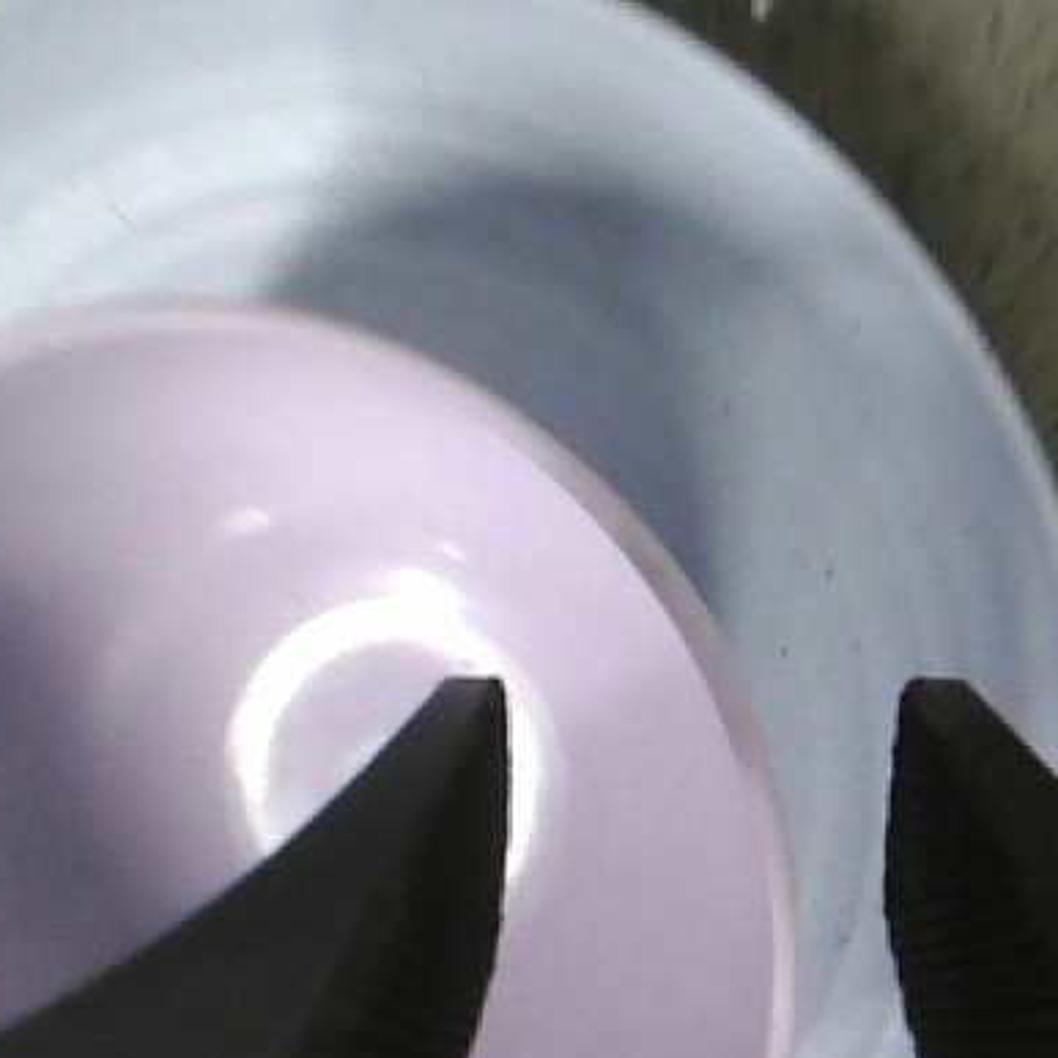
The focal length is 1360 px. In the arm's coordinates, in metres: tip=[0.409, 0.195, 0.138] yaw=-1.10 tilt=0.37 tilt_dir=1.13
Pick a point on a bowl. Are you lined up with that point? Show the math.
Bowl: at (163, 557)
Going straight down, the gripper lands at: (752, 716)
Error right in the picture: about -0.088 m
Error up in the picture: about 0.006 m
Picture right, in the arm's axes = (cos(yaw), sin(yaw)) = (cos(-1.10), sin(-1.10)) = (0.454, -0.891)
Picture up, in the arm's axes = (-sin(yaw), cos(yaw)) = (0.891, 0.454)
Move = error right * picture right + error up * picture up = -0.088 * (0.454, -0.891) + 0.006 * (0.891, 0.454) = (-0.035, 0.081) m
Target = tip + move = (0.409, 0.195) + (-0.035, 0.081) = (0.374, 0.276) m
Distance to move = sqrt((-0.035)^2 + 0.081^2) = 0.088 m
Lined up (within 0.02 m)? 0.088 >= 0.02, so no
